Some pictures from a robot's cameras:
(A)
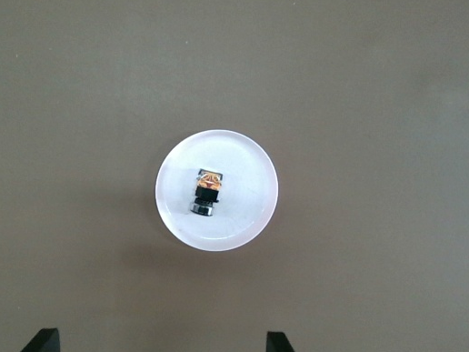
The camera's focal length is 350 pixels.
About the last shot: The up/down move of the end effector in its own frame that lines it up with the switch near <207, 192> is 5 centimetres up.
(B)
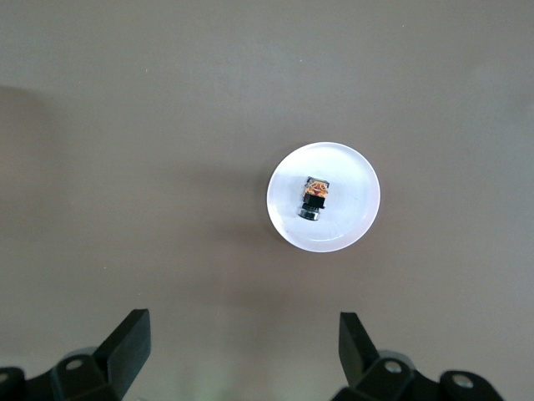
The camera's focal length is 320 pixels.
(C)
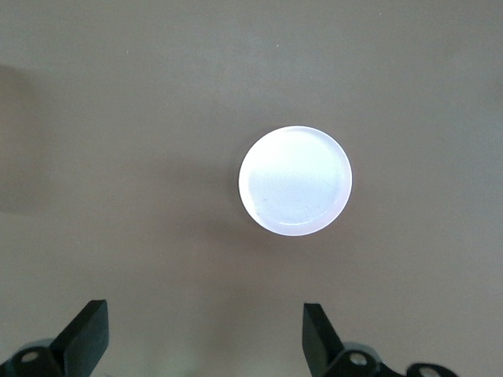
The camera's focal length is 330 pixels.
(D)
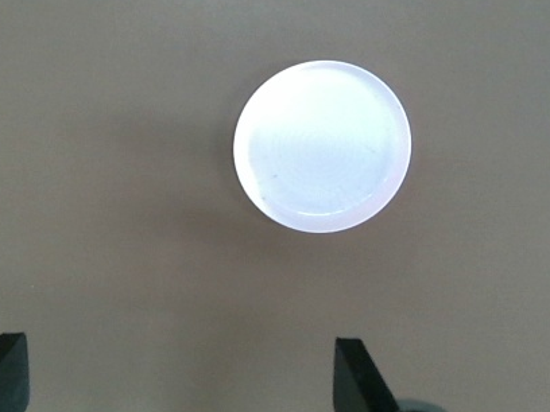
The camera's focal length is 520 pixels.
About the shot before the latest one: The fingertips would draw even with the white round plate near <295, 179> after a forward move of 41 centimetres.
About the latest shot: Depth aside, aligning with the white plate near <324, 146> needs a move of 13 centimetres right and 3 centimetres up.
